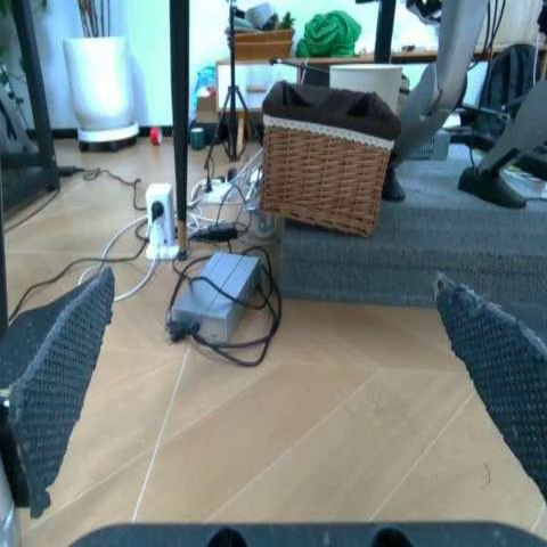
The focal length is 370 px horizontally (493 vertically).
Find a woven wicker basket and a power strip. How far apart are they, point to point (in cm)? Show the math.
Woven wicker basket: at (324, 171), depth ≈ 87.8 cm
Power strip: at (199, 307), depth ≈ 83.2 cm
Gap across the image ≈ 37.6 cm
Depth gap = 87.8 - 83.2 = 4.6 cm
Distance = √(gap across the image² + depth gap²) = √(37.6² + 4.6²) = 37.9 cm
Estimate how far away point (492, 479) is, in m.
0.542
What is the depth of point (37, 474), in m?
0.078
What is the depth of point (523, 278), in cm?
82.0
